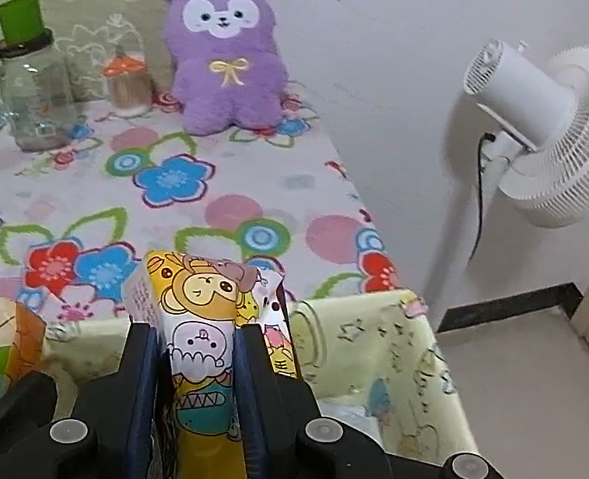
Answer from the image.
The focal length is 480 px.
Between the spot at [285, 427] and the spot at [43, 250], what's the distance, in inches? Roughly 14.9in.
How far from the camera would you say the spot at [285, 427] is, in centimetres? It's 8.3cm away.
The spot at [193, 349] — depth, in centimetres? Looks like 11.2cm.
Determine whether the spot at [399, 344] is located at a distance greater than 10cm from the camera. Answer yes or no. yes
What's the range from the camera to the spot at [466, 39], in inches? I'd estimate 27.6in.
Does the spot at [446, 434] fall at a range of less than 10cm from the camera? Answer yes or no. no
